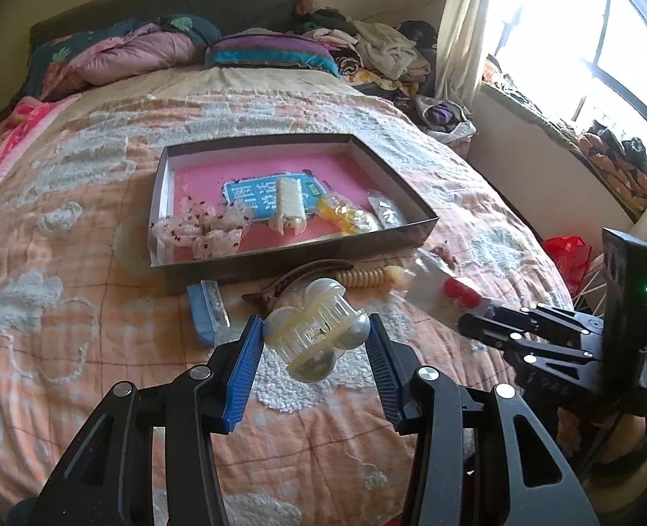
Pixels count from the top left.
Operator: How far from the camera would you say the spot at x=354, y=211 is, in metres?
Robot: Its depth is about 0.304 m.
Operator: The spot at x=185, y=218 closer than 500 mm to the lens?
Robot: yes
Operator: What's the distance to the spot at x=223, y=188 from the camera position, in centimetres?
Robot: About 31.5 cm.
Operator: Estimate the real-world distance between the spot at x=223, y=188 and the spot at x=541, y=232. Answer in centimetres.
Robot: Straight line: 179.5 cm.
